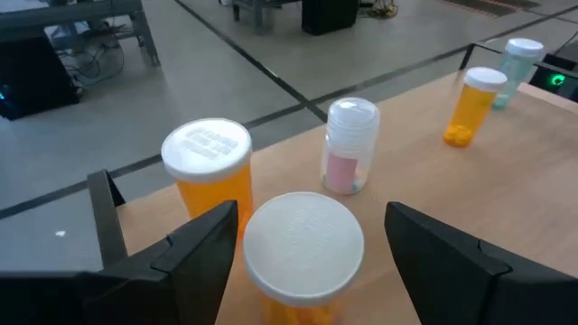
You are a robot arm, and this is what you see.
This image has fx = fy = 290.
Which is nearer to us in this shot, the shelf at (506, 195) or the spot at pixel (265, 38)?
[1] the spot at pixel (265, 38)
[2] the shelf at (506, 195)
[2] the shelf at (506, 195)
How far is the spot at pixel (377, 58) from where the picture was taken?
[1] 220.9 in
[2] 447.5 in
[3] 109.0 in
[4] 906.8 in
[3] 109.0 in
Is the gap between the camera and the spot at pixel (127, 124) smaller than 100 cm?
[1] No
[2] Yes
[1] No
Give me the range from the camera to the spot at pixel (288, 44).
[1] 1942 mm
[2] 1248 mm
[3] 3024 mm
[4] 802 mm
[3] 3024 mm
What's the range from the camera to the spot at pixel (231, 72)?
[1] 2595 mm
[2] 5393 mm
[1] 2595 mm
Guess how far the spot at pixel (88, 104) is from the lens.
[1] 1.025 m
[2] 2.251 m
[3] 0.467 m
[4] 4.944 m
[2] 2.251 m
